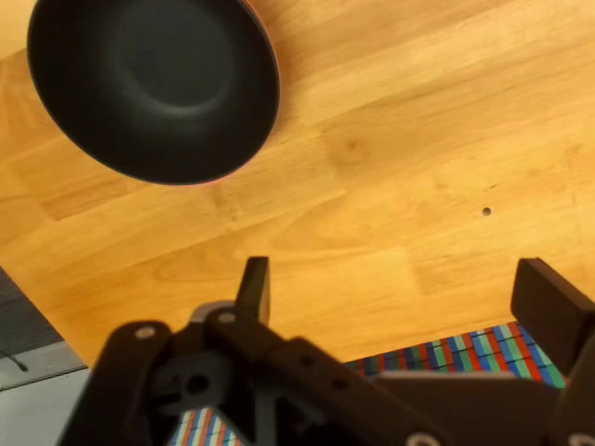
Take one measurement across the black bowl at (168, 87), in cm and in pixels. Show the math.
True span ≈ 18.0 cm
Edge pixels: (37, 92), (279, 92)
Span in pixels = 279 - 37 = 242 px
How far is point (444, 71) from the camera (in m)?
0.385
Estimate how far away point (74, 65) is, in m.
0.350
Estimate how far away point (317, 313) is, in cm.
52.6
